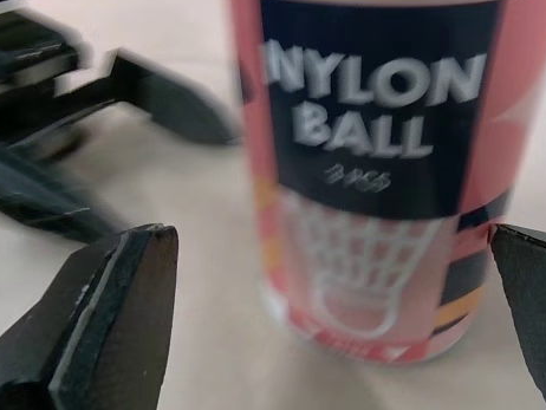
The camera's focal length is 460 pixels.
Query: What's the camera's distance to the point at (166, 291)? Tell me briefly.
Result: It's 0.090 meters away.
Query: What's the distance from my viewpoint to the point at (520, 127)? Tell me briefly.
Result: It's about 0.088 meters away.
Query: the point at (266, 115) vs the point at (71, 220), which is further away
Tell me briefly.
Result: The more distant is the point at (71, 220).
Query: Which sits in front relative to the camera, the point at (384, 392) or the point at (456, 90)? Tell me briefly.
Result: The nearer one is the point at (456, 90).
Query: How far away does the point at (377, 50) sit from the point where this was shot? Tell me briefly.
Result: About 0.074 meters from the camera.
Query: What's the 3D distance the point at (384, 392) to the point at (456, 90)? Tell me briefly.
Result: Roughly 0.084 meters.
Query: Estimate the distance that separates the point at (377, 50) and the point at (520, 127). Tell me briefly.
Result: My estimate is 0.036 meters.
